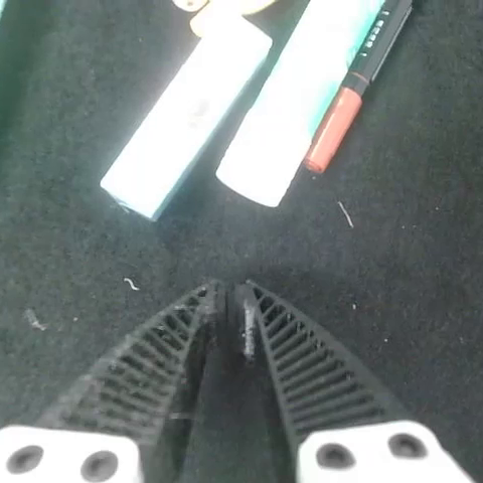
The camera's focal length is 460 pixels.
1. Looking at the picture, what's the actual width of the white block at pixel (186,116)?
The physical width of the white block at pixel (186,116) comes out to 2cm.
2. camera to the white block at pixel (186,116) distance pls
In this image, the depth of the white block at pixel (186,116) is roughly 13cm.
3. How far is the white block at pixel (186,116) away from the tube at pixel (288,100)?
As the crow flies, the white block at pixel (186,116) to the tube at pixel (288,100) is 3cm.
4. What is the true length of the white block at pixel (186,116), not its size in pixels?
The physical length of the white block at pixel (186,116) comes to roughly 6cm.
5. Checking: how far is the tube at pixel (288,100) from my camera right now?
The camera sees the tube at pixel (288,100) at a depth of 13cm.
